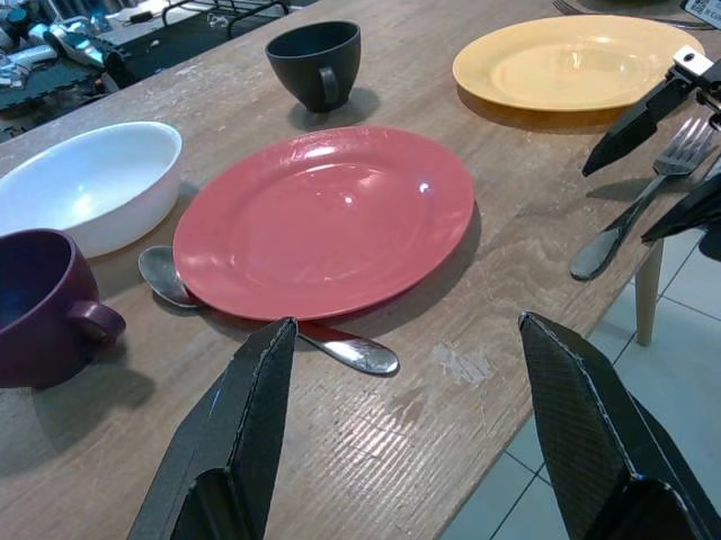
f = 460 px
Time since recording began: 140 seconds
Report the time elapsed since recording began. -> 140 seconds
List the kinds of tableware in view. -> Plates, cups, bowl, spoon, forks
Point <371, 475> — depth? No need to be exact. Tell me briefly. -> Approximately 204 mm.
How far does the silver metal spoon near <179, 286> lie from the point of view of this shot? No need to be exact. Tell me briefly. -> Approximately 306 mm.
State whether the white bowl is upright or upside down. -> Upright
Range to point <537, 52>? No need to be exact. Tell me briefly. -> Around 473 mm.
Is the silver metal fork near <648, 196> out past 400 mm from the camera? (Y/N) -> N
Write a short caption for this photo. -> Robot grippers at a table of colorful dishes
